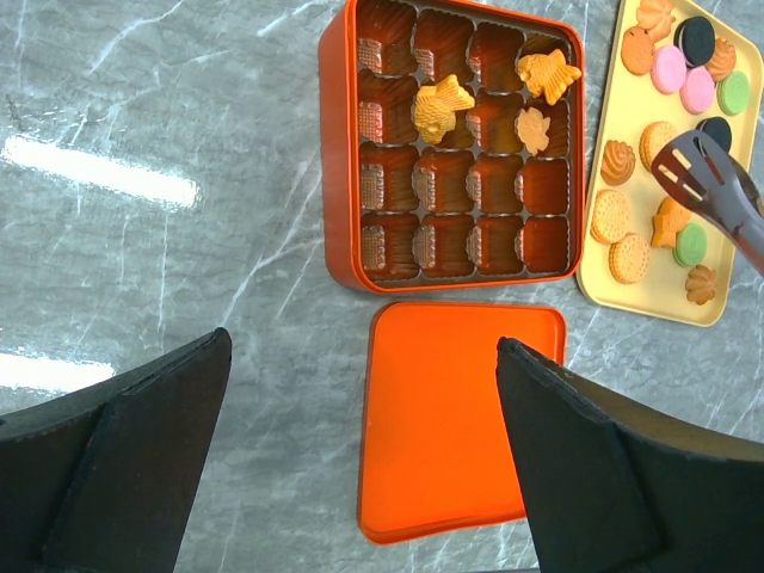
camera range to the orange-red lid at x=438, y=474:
37.6 centimeters
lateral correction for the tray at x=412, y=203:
right
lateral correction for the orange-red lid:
right
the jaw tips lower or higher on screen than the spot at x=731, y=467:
higher
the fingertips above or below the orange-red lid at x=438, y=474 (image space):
above
